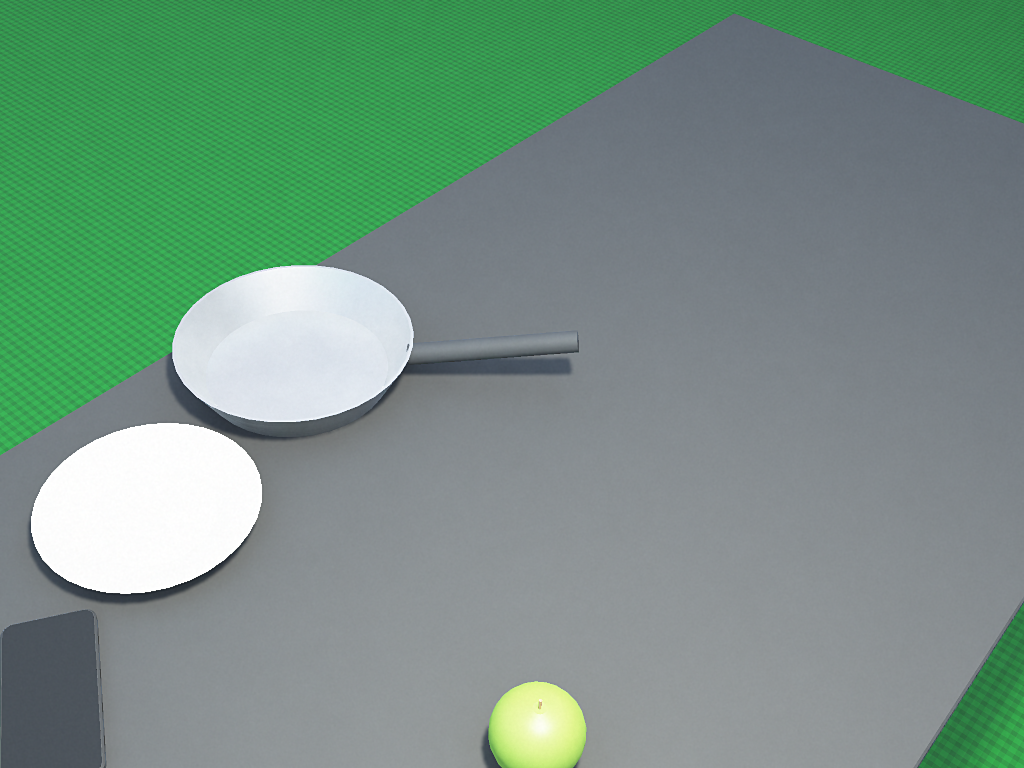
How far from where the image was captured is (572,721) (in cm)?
85.6

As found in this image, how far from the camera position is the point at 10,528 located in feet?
3.417

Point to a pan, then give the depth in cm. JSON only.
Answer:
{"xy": [314, 348], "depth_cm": 122.7}

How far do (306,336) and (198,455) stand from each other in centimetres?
19.9

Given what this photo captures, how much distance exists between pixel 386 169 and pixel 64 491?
2.092 meters

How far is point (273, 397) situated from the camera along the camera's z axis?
1.171 metres

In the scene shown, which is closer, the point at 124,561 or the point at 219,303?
the point at 124,561

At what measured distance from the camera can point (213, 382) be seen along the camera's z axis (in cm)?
118.3

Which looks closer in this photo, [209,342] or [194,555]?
[194,555]

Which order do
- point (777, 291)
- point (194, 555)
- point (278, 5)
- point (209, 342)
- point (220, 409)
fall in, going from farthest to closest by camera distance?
point (278, 5) → point (777, 291) → point (209, 342) → point (220, 409) → point (194, 555)

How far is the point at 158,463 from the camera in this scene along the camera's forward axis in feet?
3.597

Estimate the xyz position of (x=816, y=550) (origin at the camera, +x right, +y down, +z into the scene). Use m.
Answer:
(0.277, 0.152, 1.061)

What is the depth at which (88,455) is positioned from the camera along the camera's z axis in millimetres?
1082

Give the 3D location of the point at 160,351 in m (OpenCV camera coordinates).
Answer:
(-0.752, -0.070, 2.495)

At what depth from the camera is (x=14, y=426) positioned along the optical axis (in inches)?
91.22

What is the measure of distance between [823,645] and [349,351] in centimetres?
55.8

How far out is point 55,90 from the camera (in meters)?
3.261

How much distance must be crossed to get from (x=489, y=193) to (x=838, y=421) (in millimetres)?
529
